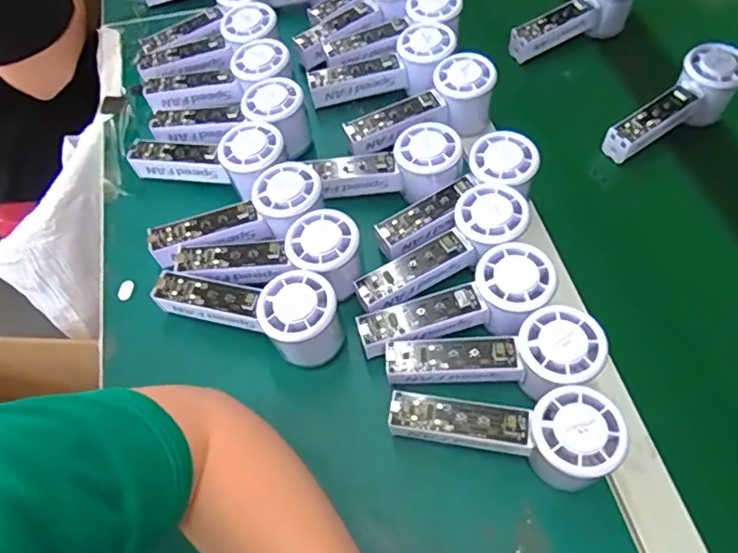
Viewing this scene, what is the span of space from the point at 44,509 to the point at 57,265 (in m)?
0.563

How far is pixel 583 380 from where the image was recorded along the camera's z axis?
381mm

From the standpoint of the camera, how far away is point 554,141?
2.498 ft

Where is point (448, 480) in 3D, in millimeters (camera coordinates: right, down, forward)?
(56, 142, 399)

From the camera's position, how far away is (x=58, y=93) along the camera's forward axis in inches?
26.53

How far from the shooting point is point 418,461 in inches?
15.94

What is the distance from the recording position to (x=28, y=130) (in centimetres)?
73.3

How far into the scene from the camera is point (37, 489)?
230mm

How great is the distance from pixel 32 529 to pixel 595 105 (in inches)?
28.50

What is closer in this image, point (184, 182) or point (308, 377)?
point (308, 377)

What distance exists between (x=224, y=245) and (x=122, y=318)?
104 millimetres

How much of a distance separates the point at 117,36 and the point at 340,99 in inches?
11.51

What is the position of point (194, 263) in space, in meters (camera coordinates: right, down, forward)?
(-0.142, -0.011, 0.462)

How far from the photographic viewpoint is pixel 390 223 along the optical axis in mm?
481

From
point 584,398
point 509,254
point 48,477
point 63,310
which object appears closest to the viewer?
point 48,477

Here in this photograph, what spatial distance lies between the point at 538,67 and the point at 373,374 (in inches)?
19.42

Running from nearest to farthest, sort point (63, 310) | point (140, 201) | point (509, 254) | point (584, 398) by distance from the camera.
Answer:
1. point (584, 398)
2. point (509, 254)
3. point (140, 201)
4. point (63, 310)

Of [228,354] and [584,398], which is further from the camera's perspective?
[228,354]

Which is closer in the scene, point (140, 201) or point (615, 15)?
point (140, 201)

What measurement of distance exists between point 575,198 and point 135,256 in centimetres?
56.1

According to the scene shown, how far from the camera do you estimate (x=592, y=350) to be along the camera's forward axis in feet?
1.295

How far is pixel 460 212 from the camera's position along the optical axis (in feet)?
1.506

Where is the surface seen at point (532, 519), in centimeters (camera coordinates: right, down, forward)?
(11.1, 16.4, 38.8)
